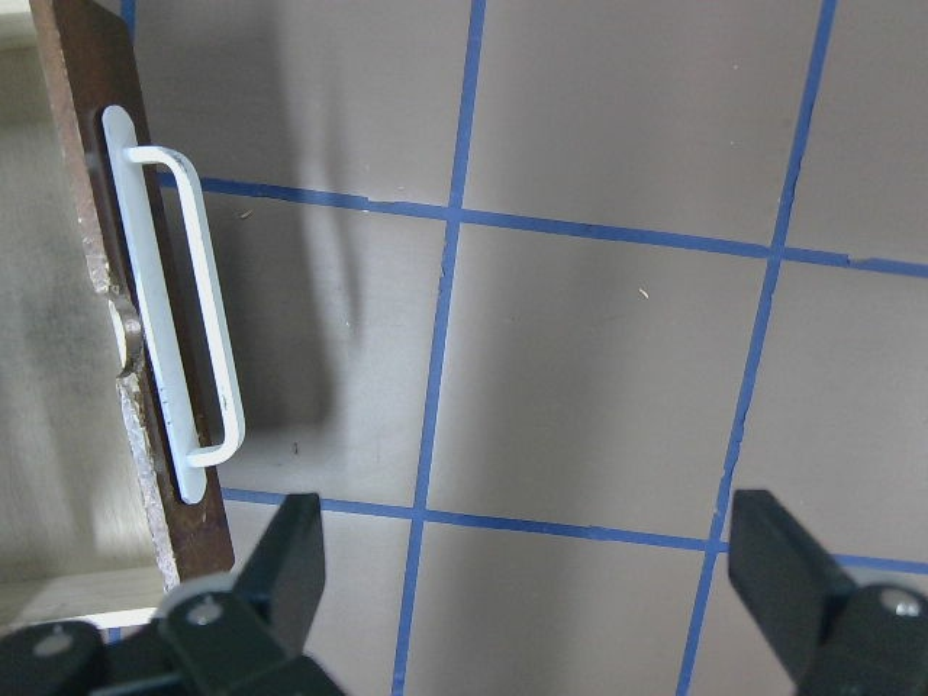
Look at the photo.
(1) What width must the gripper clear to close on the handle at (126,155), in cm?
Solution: 4.4
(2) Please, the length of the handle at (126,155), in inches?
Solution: 6.7
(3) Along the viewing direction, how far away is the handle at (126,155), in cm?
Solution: 34.2
